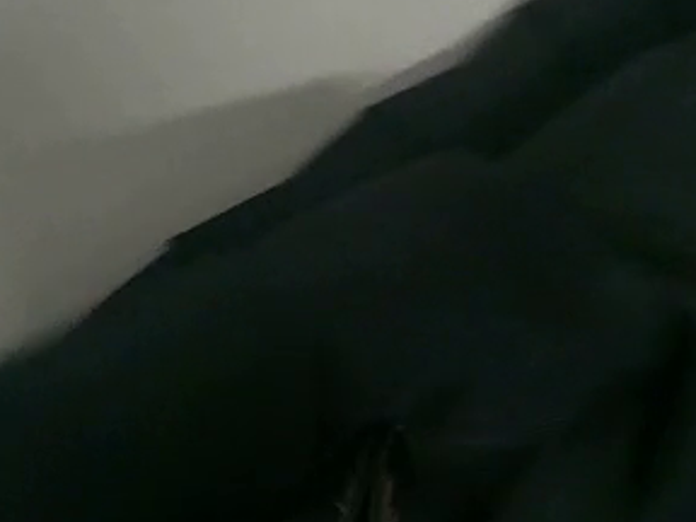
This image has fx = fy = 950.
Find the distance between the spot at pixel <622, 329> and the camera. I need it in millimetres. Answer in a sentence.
The distance between the lens and the spot at pixel <622, 329> is 205 mm.
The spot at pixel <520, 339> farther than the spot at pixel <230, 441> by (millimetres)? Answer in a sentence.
Depth-wise, the spot at pixel <520, 339> exceeds the spot at pixel <230, 441> by 31 mm.
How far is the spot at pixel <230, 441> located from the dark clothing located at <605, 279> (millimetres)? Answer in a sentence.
The distance of the spot at pixel <230, 441> from the dark clothing located at <605, 279> is about 89 mm.
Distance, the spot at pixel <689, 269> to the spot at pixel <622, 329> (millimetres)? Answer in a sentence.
Measured in 3D, the distance from the spot at pixel <689, 269> to the spot at pixel <622, 329> is 25 mm.
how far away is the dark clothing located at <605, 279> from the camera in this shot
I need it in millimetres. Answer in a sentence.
In camera coordinates, the dark clothing located at <605, 279> has a depth of 202 mm.
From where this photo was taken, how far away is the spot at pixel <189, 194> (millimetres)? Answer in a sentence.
From the lens, the spot at pixel <189, 194> is about 170 mm away.
